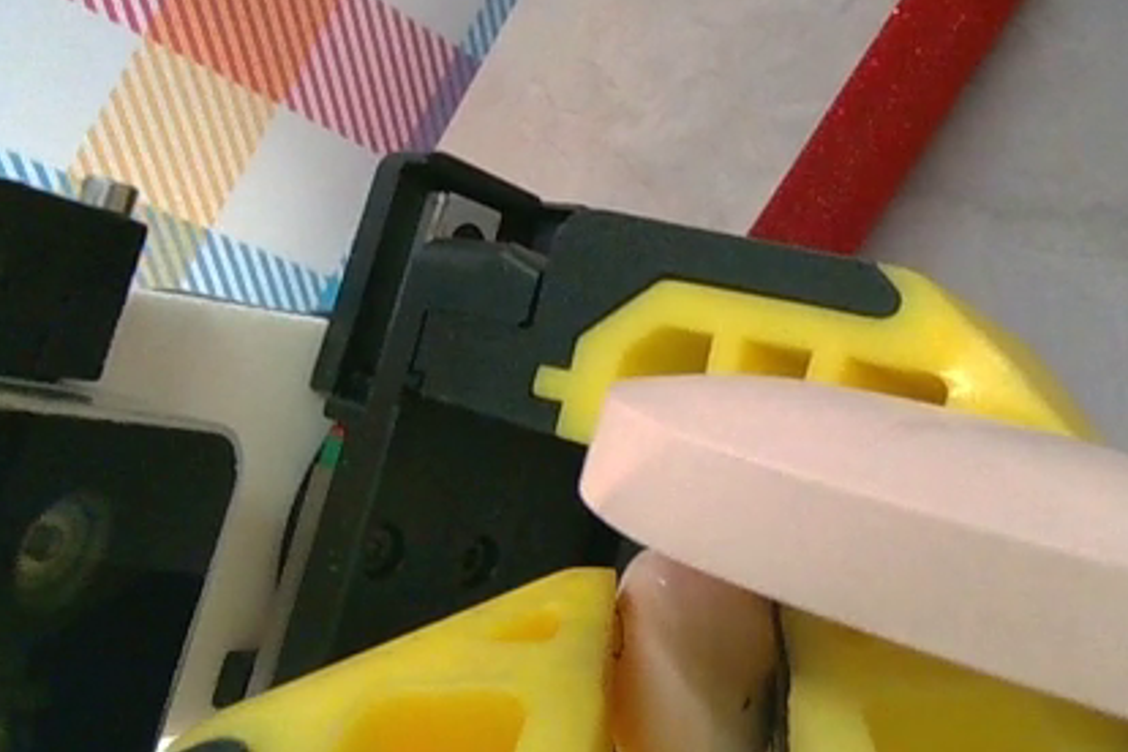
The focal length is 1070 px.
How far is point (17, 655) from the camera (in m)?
0.08
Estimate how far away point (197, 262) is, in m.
0.65
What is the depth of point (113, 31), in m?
0.58
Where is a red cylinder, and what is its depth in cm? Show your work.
Pixel: (900, 94)
Endpoints: (854, 72), (938, 127)
Apparent size = sqrt((938 - 854)**2 + (127 - 72)**2) = 100 px
Real size ~ 3.8 cm
Depth = focal length * real size / apparent size = 1070 * 3.8 / 100 = 40.7 cm
